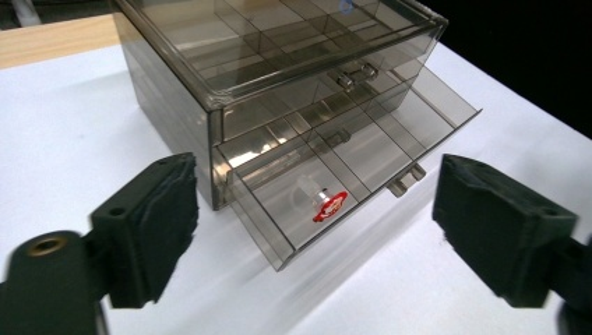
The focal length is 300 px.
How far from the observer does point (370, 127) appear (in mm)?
314

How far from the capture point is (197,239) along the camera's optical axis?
0.701 ft

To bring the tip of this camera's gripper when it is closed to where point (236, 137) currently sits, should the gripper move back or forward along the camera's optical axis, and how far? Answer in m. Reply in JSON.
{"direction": "forward", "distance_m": 0.069}

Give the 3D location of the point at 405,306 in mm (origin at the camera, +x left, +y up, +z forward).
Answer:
(-77, -97, 211)

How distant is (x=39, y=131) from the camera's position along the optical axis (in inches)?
9.53

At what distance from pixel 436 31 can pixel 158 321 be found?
0.301 meters

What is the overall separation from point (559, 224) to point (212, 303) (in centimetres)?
18.1

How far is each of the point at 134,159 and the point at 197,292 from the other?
0.120m

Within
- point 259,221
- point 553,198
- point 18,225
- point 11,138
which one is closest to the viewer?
point 259,221

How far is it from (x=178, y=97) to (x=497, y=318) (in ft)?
0.874

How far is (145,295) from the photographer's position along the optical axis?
0.227 ft

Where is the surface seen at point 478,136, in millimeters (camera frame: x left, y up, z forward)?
(-208, 36, 344)

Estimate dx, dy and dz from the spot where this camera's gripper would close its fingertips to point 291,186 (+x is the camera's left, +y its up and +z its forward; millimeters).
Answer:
(14, -8, 141)

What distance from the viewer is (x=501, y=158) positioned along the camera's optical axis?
32.7 cm

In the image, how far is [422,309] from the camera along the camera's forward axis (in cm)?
21.3

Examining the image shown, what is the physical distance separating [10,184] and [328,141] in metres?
0.239

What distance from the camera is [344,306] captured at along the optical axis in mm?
204

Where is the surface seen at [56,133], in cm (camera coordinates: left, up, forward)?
(19.4, 2.8, 24.4)

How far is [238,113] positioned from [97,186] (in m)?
0.137

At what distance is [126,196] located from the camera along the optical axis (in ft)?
0.236

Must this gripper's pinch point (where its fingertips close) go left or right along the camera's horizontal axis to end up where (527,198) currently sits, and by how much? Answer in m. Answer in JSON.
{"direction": "right", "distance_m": 0.044}

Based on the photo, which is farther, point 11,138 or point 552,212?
point 11,138

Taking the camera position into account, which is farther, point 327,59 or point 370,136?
point 370,136

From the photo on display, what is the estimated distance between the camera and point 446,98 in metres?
0.283

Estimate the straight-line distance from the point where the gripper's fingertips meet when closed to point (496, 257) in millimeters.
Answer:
58

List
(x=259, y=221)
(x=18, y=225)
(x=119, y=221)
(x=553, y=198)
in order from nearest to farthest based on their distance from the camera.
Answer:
1. (x=119, y=221)
2. (x=259, y=221)
3. (x=18, y=225)
4. (x=553, y=198)

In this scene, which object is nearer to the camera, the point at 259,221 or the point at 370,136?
the point at 259,221
